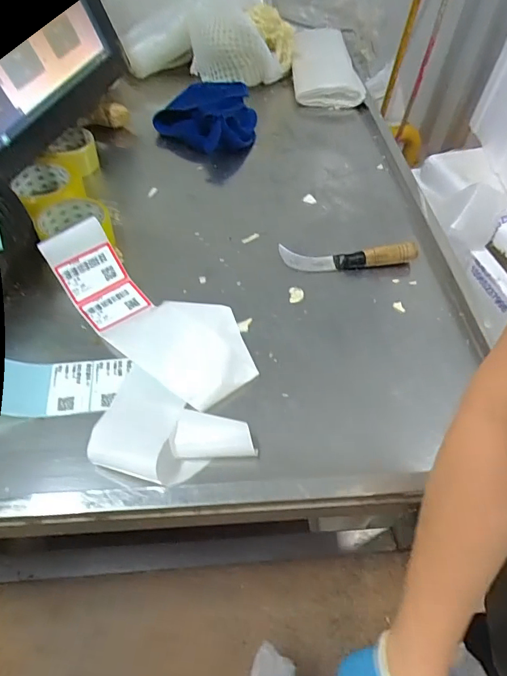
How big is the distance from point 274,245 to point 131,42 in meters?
0.790

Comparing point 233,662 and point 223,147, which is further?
point 223,147

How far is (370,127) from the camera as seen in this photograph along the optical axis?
86.2 cm

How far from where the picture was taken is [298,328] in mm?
533

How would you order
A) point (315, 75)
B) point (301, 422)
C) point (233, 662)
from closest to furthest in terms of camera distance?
point (301, 422)
point (233, 662)
point (315, 75)

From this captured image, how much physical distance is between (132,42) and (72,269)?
809mm

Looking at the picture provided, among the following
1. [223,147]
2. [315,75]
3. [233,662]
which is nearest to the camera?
[233,662]

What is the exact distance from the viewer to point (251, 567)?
0.572 meters

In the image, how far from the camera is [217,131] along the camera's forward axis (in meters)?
0.721

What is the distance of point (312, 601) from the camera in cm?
54.6

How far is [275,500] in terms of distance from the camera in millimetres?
390

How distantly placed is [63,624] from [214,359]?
364 millimetres

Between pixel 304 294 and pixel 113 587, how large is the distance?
0.431 m

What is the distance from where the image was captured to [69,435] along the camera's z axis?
0.435m

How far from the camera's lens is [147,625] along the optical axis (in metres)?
0.530

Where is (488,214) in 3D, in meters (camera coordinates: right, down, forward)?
(0.427, -0.224, 0.819)

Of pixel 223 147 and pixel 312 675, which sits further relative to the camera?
pixel 223 147

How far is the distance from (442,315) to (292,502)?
305 millimetres

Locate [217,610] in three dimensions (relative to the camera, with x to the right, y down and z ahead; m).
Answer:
(-0.043, 0.327, 0.541)

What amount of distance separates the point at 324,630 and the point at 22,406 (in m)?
0.422

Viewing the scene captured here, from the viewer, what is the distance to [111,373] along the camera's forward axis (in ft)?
1.568

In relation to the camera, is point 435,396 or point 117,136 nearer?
point 435,396

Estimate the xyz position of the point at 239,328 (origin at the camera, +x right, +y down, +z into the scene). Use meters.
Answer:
(-0.017, -0.011, 0.520)
